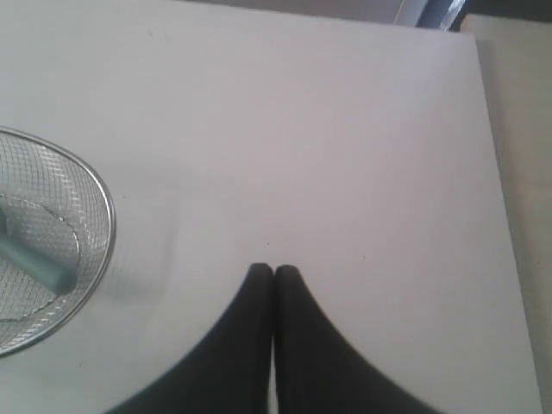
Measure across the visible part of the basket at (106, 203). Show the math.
True size ≈ 17.8 cm
Edges: (57, 146), (57, 329)
Size in the image = 329 - 146 = 183 px
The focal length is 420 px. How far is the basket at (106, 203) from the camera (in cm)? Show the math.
Distance = focal length * true size / size in the image = 420 * 17.8 / 183 = 40.9 cm
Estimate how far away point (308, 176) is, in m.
0.501
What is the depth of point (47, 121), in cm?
51.6
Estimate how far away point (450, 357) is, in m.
0.414
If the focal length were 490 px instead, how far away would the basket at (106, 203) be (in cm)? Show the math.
Distance = focal length * true size / size in the image = 490 * 17.8 / 183 = 47.7 cm
